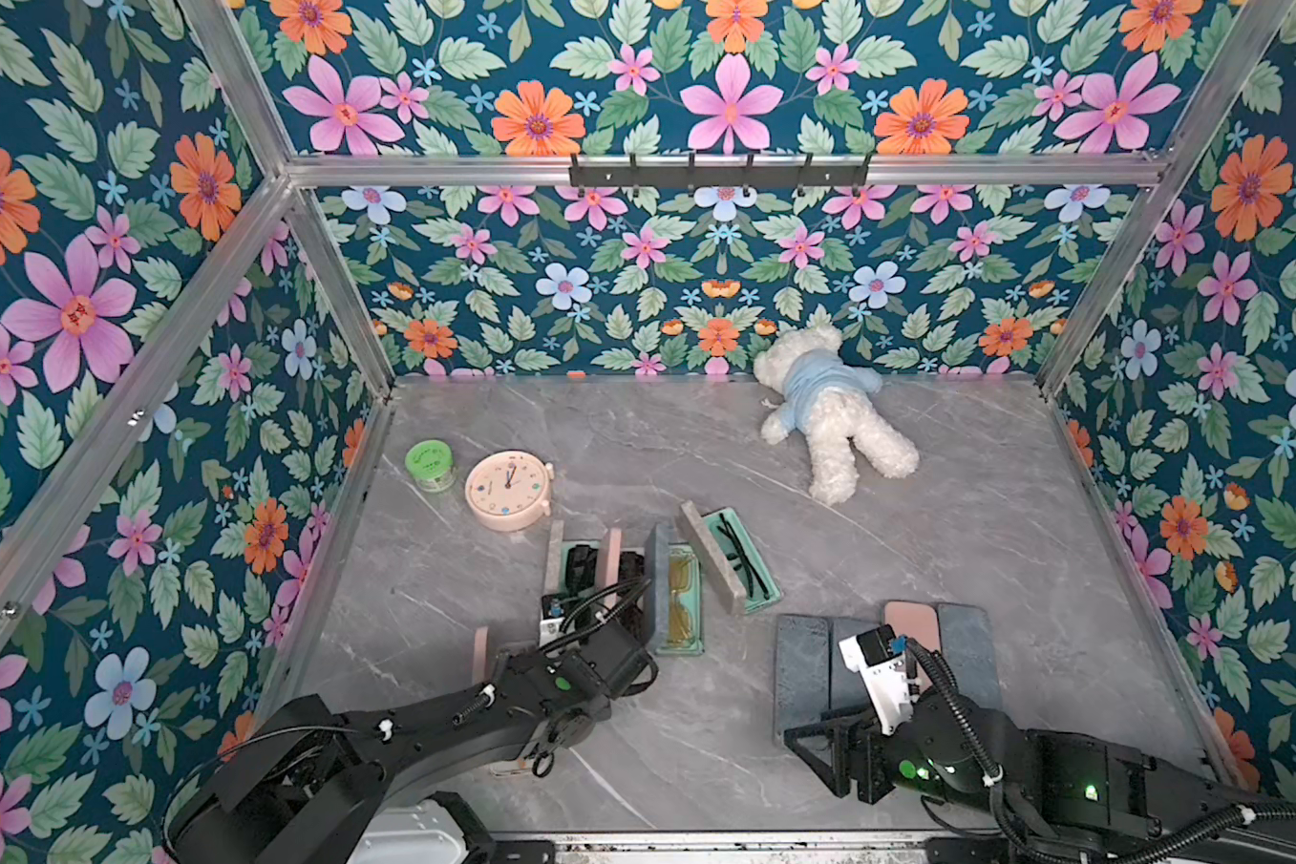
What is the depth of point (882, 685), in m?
0.65
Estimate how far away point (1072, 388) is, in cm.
121.9
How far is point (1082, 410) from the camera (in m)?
1.18
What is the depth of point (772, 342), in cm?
118.4
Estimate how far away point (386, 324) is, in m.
1.18
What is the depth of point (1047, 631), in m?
0.94
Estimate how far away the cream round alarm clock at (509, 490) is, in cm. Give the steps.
Opposite edges: (509, 449), (509, 532)
Physical size: about 13.1 cm
Size in pixels = 532 - 449 = 83 px
Focal length: about 700 px
Depth = focal length * physical size / size in pixels = 700 * 13.1 / 83 = 110.5 cm
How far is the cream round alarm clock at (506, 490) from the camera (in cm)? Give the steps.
Opposite edges: (463, 490), (550, 490)
Physical size: about 13.1 cm
Size in pixels = 550 - 463 = 87 px
Depth = focal length * physical size / size in pixels = 700 * 13.1 / 87 = 105.4 cm
